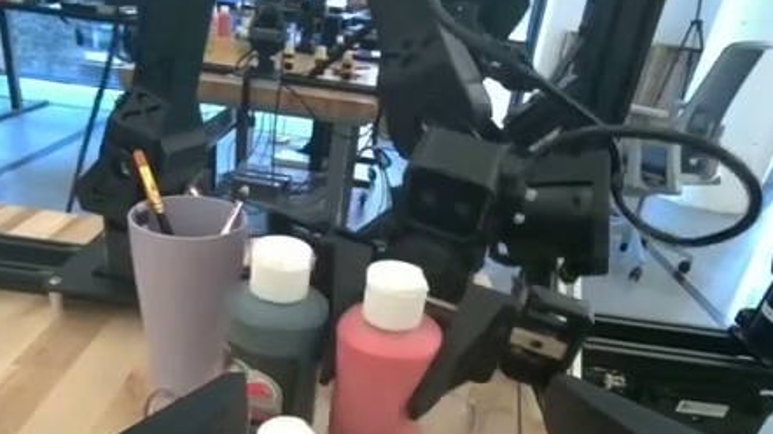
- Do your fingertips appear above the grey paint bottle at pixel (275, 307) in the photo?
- No.
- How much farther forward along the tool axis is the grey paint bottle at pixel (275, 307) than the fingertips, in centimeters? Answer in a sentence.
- The gripper's remaining advance to be level with the grey paint bottle at pixel (275, 307) is 14.2 centimeters.
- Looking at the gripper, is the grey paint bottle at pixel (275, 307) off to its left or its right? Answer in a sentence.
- Relative to the gripper, the grey paint bottle at pixel (275, 307) is on the left.
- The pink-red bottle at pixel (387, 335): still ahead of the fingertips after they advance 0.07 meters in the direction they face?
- yes
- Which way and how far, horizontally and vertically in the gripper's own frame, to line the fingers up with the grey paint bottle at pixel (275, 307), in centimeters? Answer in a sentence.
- In the tool frame, pointing the fingers straight at the grey paint bottle at pixel (275, 307) calls for a shift of 4.3 centimeters left and 3.6 centimeters down.
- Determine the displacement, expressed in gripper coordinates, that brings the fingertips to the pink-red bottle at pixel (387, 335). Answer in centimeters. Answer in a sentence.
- Using the gripper's own axes, the move from the fingertips to the pink-red bottle at pixel (387, 335) is 0.7 centimeters right, 4.3 centimeters down and 12.8 centimeters forward.
